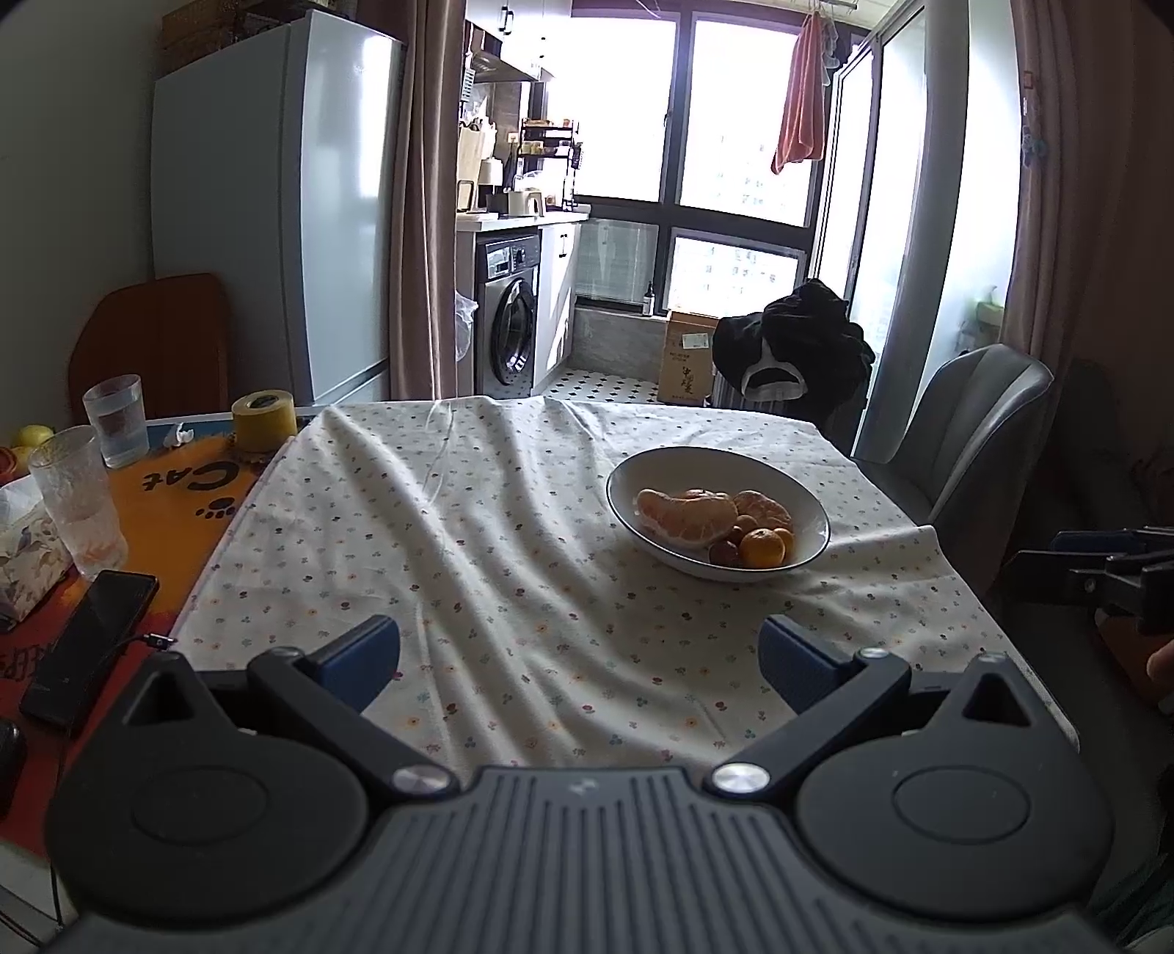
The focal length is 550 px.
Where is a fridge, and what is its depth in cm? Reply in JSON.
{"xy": [271, 133], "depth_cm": 78.4}
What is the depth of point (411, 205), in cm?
119.1
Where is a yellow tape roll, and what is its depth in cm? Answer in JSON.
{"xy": [263, 415], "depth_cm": 55.3}
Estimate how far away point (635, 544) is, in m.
0.47
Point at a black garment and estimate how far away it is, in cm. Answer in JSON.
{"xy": [800, 352], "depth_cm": 132.9}
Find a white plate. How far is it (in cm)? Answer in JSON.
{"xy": [674, 472], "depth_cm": 54.9}
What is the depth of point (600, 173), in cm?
273.0
